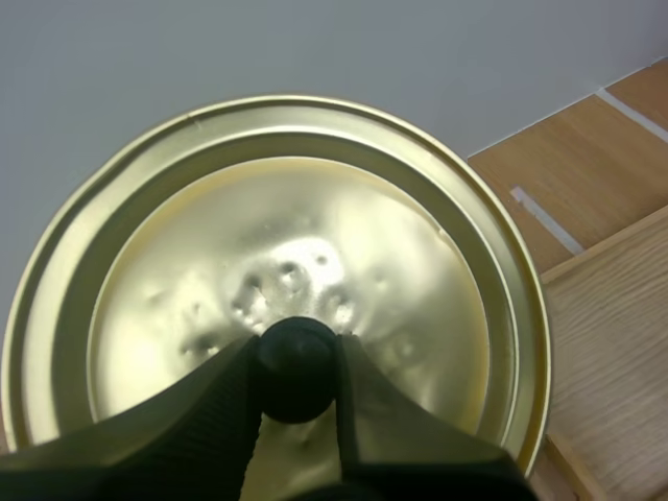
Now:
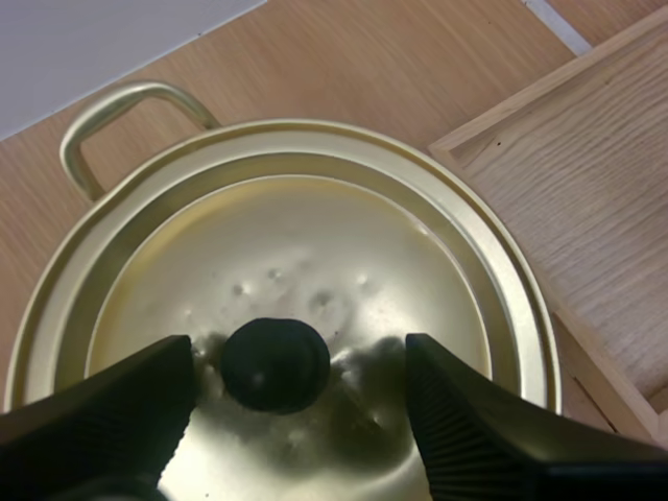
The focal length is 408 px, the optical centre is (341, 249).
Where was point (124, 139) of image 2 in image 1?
hidden
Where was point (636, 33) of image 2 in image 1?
[604, 247]
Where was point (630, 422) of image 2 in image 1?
out of view
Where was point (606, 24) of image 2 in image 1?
[591, 233]
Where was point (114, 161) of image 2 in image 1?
hidden
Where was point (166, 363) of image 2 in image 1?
on the gripper
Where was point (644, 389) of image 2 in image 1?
out of view
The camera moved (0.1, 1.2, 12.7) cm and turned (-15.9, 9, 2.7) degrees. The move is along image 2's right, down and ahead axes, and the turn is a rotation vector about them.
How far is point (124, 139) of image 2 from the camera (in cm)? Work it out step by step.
Same point in image 1: hidden, so can't triangulate
Depth by eye ≈ 23.0 cm
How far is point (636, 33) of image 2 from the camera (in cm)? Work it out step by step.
Same point in image 1: (604, 247)
Lens distortion: small
Without the rotation = (604, 247) rotated by (15.9, -9, -2.7) degrees = (527, 125)
Shift in x = 527 - 636 = -109 px
Pixels from centre = 527 - 341 = 186 px
Depth = (focal length · move right - pixels from centre · move ahead) / shift = (408 · 0.1 - 186 · 12.7) / (-109) = (40.8 - 2362.2) / (-109) = -2321.4 / (-109) = 21.3 cm
